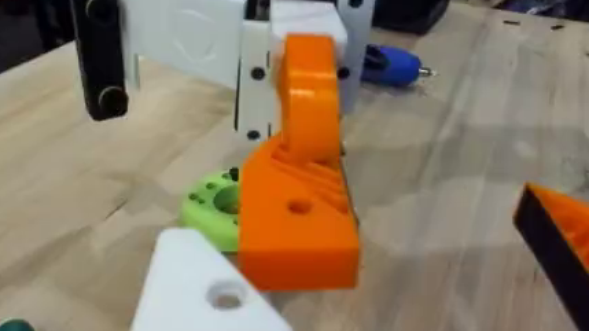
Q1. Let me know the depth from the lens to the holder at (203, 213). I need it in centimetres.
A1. I'd say 40.1 centimetres.

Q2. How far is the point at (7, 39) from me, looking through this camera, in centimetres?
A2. I'd say 308.5 centimetres.

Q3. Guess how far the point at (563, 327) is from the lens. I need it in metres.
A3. Roughly 0.347 metres from the viewpoint.

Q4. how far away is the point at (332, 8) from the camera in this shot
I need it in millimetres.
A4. Somewhere near 242 millimetres.

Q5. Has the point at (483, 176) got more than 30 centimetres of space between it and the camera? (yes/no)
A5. yes

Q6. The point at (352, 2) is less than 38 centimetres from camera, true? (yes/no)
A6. yes

